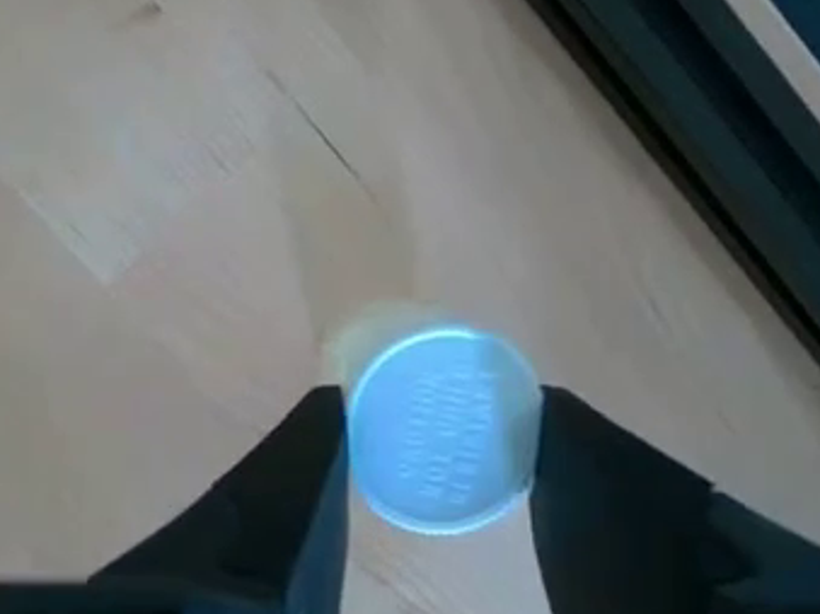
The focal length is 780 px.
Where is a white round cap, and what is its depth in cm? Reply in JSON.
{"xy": [446, 392], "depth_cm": 9.9}
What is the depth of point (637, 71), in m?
0.153
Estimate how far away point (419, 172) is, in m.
0.163
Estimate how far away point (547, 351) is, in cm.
16.9
